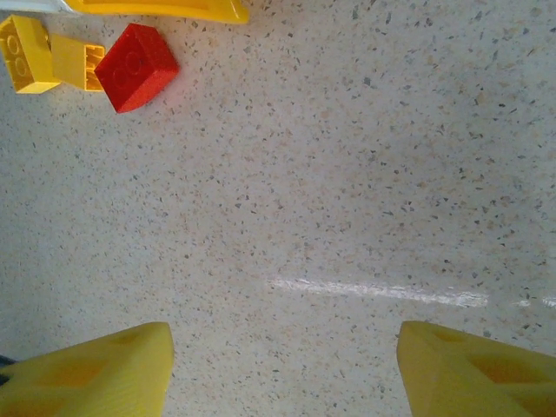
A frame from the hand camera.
Input: Estimate the left/right move needed to align the gripper with the red studded plastic brick. Roughly is fine. Tell me briefly.
Output: About 86 mm left, I think.
Input: From the tips of the fingers, how far forward along the approach axis is the red studded plastic brick? Roughly is fine. Tell me briefly.
Output: Looks like 153 mm.
Input: Looking through the gripper camera, what's the vertical distance between the gripper's aim line and the red studded plastic brick? Roughly is fine. Tell me briefly.
Output: Offset is 62 mm up.
